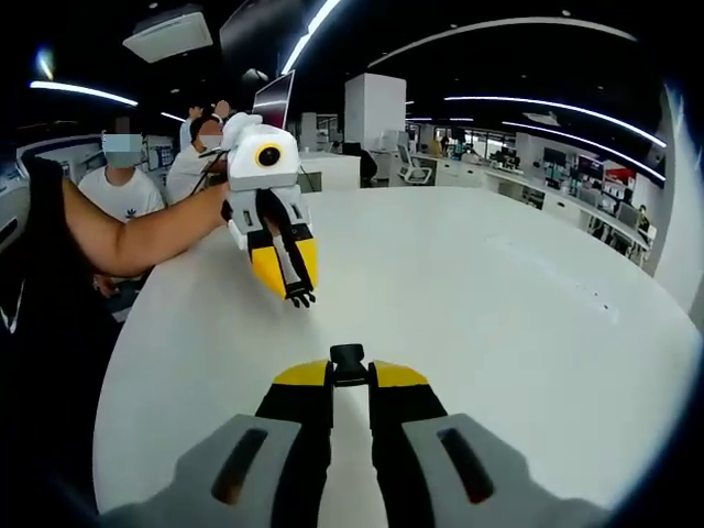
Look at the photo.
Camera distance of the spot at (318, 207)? About 51.6 cm.
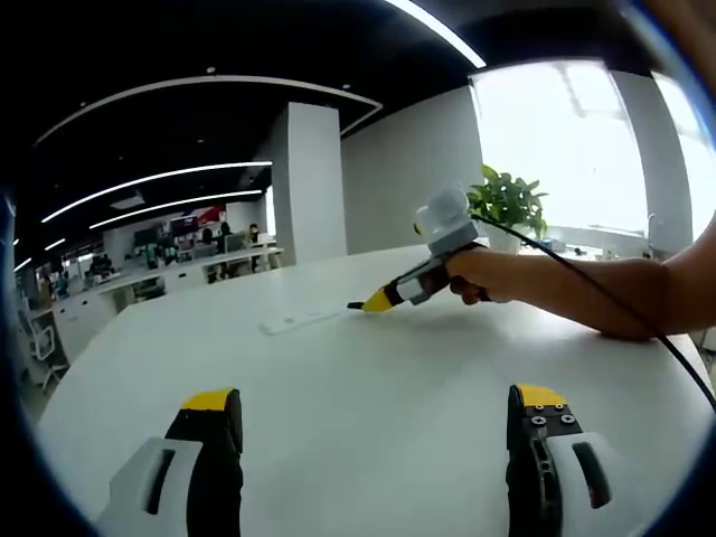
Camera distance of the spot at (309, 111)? About 209.6 cm.
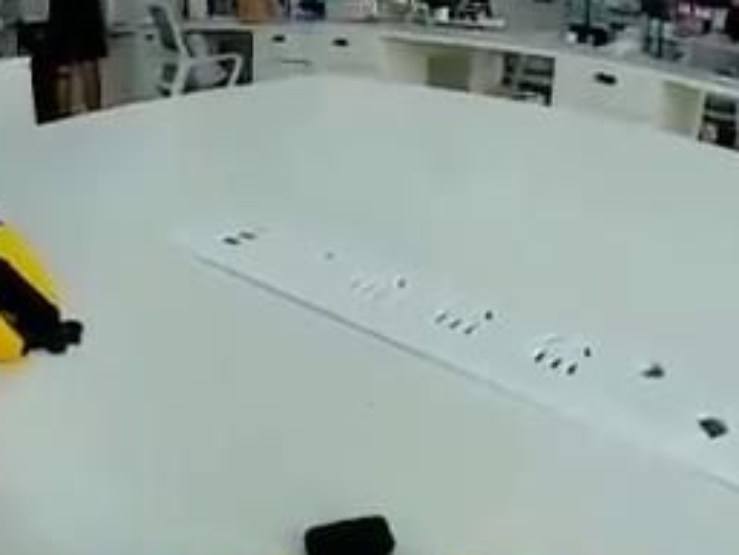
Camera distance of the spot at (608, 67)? About 175.8 cm.
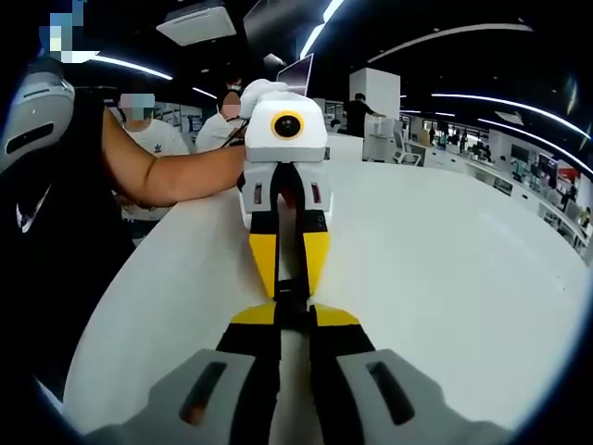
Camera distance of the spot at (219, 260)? About 18.3 cm.
